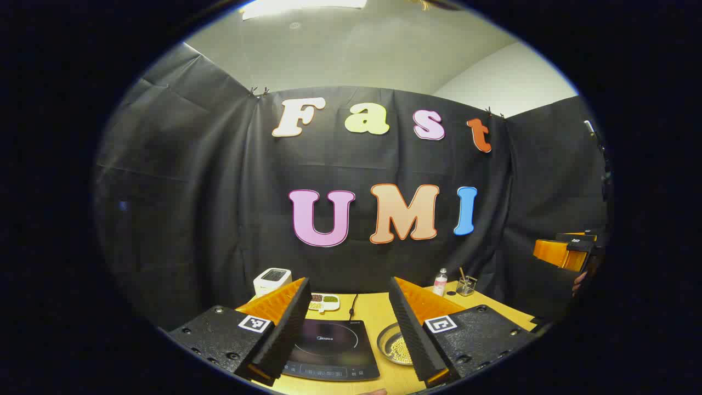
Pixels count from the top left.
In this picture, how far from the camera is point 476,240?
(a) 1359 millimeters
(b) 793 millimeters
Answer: (b)
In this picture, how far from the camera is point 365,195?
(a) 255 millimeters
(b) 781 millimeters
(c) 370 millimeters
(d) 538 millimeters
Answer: (b)
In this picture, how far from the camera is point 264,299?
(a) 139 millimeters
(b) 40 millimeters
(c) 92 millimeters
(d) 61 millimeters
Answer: (c)
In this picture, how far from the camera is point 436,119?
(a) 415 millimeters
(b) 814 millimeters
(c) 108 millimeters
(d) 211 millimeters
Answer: (b)
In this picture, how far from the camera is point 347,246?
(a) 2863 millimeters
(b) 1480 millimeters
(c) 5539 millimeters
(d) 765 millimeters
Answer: (d)
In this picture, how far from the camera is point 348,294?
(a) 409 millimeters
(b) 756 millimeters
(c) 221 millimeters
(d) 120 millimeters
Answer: (b)
